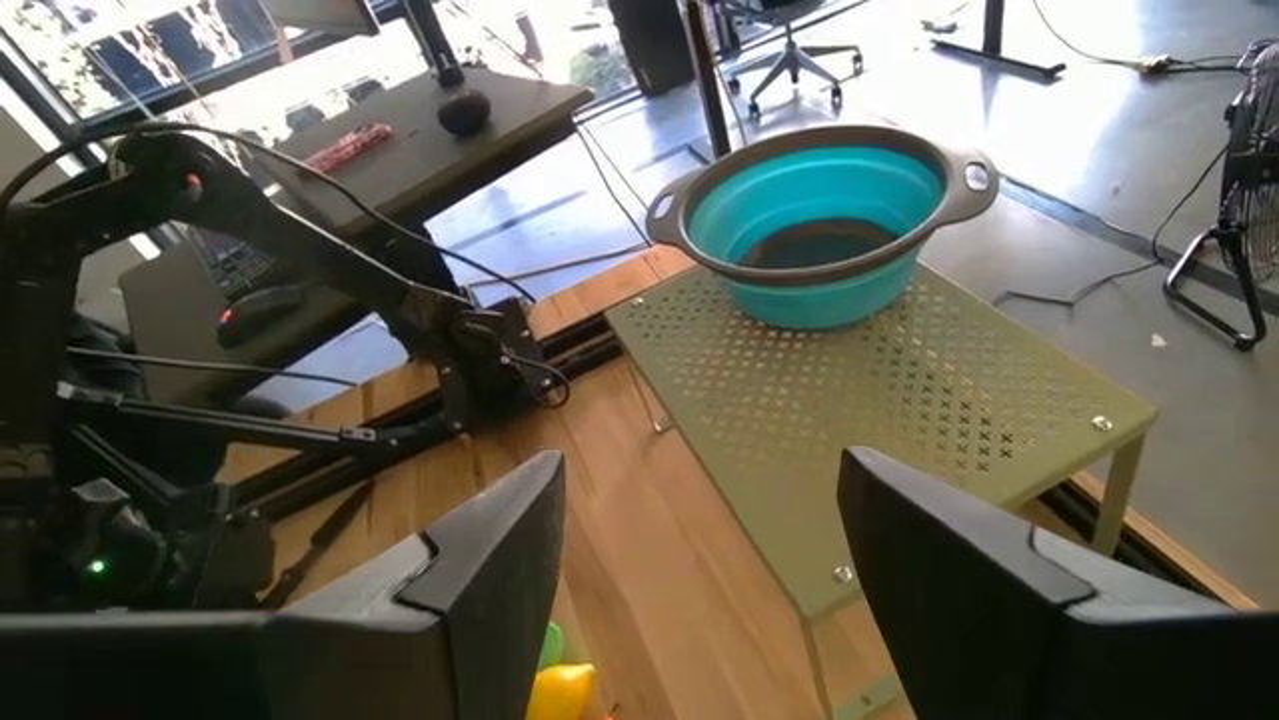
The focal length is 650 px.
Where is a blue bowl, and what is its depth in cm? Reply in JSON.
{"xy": [810, 217], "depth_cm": 55.4}
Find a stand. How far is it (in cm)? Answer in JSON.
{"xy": [1042, 71], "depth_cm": 278.0}
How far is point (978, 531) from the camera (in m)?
0.073
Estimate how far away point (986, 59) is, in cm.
303.6
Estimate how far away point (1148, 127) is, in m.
2.285
